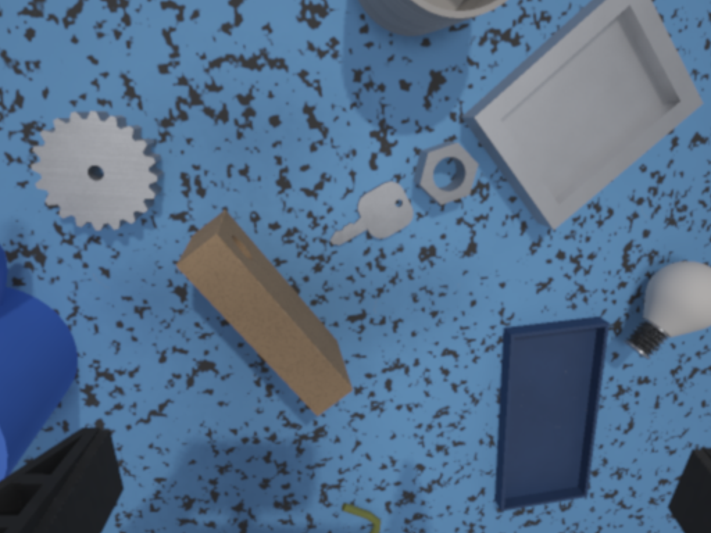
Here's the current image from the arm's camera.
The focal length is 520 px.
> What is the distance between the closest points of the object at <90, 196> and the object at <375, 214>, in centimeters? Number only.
8
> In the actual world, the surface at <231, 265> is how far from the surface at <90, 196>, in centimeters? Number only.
7
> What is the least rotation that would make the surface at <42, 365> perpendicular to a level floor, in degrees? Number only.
0
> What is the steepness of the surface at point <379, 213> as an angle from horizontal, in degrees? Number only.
0
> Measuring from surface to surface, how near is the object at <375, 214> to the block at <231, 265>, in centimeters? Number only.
3
